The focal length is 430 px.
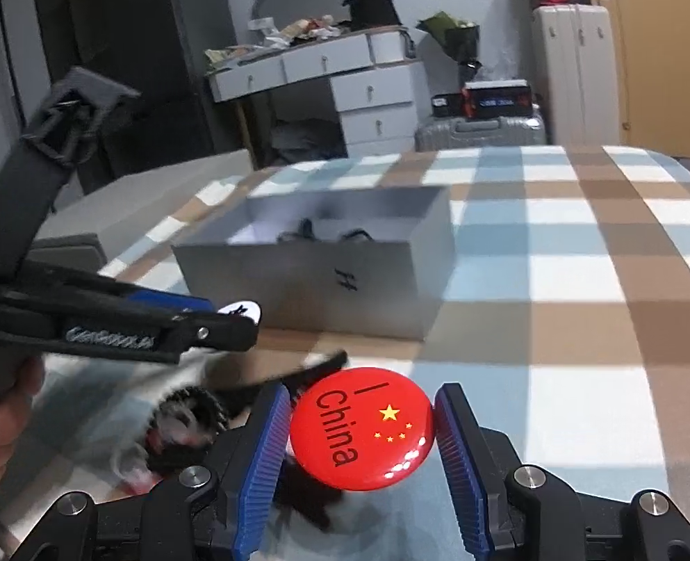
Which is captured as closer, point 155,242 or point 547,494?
point 547,494

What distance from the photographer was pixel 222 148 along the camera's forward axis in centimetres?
207.6

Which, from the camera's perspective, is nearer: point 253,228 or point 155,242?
point 253,228

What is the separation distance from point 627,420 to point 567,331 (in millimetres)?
73

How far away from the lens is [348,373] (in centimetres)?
12.9

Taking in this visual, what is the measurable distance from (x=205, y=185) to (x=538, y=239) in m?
0.533

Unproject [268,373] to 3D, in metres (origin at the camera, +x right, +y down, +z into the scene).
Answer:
(-0.046, 0.056, 0.250)

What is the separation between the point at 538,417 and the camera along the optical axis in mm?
177

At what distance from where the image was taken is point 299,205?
1.150 feet

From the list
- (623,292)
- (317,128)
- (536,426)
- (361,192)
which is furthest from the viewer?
(317,128)

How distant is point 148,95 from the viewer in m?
1.983

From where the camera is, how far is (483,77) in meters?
1.568

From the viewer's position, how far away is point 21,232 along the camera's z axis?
124 mm

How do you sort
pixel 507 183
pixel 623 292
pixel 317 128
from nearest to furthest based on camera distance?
pixel 623 292
pixel 507 183
pixel 317 128

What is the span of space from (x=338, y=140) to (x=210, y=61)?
805mm

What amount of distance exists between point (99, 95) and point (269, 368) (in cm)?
18.0

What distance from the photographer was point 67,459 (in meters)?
0.206

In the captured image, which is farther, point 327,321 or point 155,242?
point 155,242

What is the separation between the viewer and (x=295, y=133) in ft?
6.836

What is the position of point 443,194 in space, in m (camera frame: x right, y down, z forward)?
(0.066, -0.058, 0.278)

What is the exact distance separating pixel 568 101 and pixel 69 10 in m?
2.846

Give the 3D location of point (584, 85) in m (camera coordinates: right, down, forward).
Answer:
(0.890, -0.734, 1.304)

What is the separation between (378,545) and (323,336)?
5.90 inches
